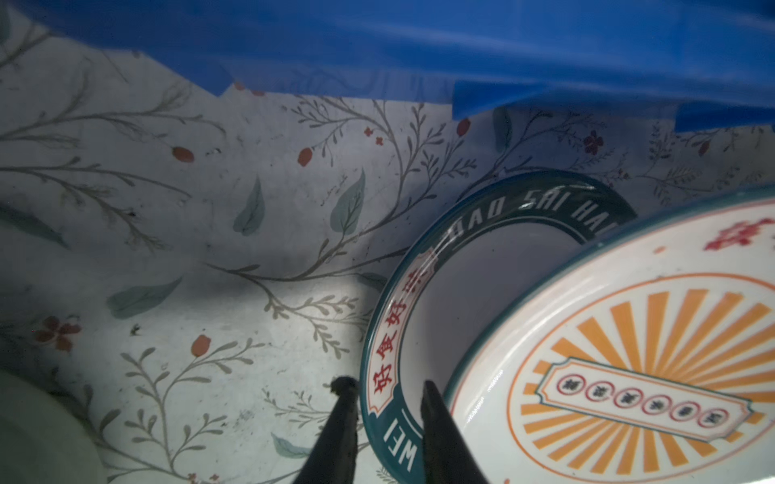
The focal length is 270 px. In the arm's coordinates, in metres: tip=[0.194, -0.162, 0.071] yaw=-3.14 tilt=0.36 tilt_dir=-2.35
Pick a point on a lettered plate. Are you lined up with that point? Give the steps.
Lettered plate: at (518, 227)
Going straight down, the gripper lands at: (364, 340)
Offset right in the picture ≈ 0.093 m
Offset up in the picture ≈ 0.045 m
Picture right, in the arm's axes = (cos(yaw), sin(yaw)) = (cos(-3.14), sin(-3.14)) = (-1.000, -0.002)
Picture up, in the arm's axes = (-sin(yaw), cos(yaw)) = (0.002, -1.000)
Move = offset right × picture right + offset up × picture up = 0.093 × (-1.000, -0.002) + 0.045 × (0.002, -1.000) = (-0.093, -0.045) m
New position = tip + move = (0.194, -0.162) + (-0.093, -0.045) = (0.101, -0.207) m
Length of the move = √((-0.093)² + (-0.045)²) = 0.103 m
Lined up (within 0.02 m)? 0.103 ≥ 0.02, so no
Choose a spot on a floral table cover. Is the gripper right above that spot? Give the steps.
Floral table cover: at (211, 227)
Going straight down, the gripper lands at: (364, 340)
Offset right in the picture ≈ -0.065 m
Offset up in the picture ≈ 0.049 m
Picture right, in the arm's axes = (cos(yaw), sin(yaw)) = (cos(-3.14), sin(-3.14)) = (-1.000, -0.002)
Picture up, in the arm's axes = (-sin(yaw), cos(yaw)) = (0.002, -1.000)
Move = offset right × picture right + offset up × picture up = -0.065 × (-1.000, -0.002) + 0.049 × (0.002, -1.000) = (0.065, -0.049) m
New position = tip + move = (0.194, -0.162) + (0.065, -0.049) = (0.259, -0.211) m
Length of the move = √(0.065² + (-0.049)²) = 0.081 m
Lined up (within 0.02 m)? 0.081 ≥ 0.02, so no
